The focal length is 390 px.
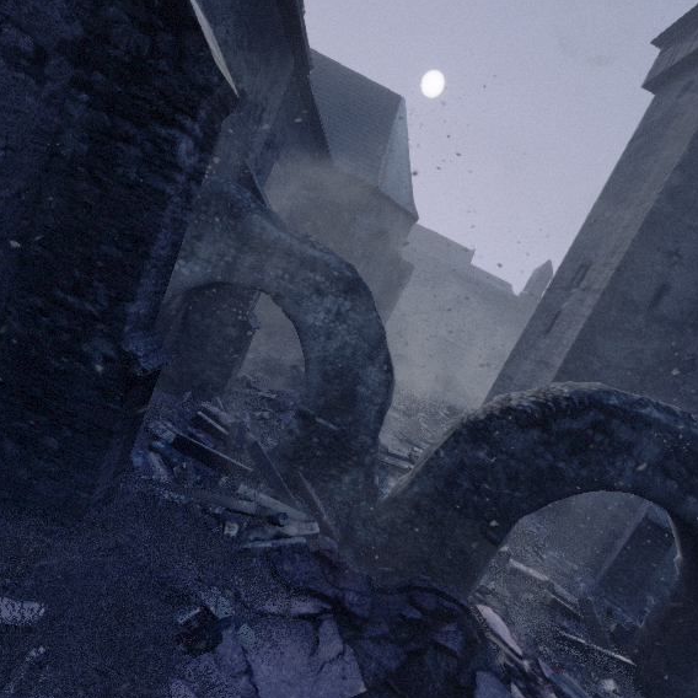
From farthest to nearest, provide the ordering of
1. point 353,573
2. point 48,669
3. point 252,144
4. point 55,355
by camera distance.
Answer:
point 252,144 > point 353,573 > point 55,355 > point 48,669

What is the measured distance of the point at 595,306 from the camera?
10.7 metres

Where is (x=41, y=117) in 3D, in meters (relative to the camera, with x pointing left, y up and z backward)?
(2.59, 1.94, -3.31)

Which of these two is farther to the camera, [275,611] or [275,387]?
[275,387]

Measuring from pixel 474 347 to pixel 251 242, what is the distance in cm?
2776

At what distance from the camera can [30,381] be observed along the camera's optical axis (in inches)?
154

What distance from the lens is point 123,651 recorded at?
126 inches

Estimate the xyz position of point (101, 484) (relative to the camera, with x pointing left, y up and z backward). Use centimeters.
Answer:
(267, -146, -422)

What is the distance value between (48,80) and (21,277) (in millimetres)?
1729

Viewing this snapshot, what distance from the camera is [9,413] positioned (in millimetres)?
3974

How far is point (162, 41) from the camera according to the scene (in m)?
3.30

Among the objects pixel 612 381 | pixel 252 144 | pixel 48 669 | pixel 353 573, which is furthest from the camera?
pixel 612 381

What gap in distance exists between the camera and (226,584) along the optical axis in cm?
447

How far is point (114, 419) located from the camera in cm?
395

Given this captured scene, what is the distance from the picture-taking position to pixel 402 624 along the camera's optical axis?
14.6ft

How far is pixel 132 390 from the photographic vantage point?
3.99 m

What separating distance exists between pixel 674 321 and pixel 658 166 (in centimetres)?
431

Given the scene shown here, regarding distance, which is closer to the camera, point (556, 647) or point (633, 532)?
point (556, 647)

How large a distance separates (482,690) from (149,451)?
5459 mm

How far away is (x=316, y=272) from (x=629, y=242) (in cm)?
922

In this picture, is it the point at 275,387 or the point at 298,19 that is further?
the point at 275,387

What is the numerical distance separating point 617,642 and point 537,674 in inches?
85.2

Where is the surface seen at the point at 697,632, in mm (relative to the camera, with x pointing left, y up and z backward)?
(-4800, -3907, -5411)
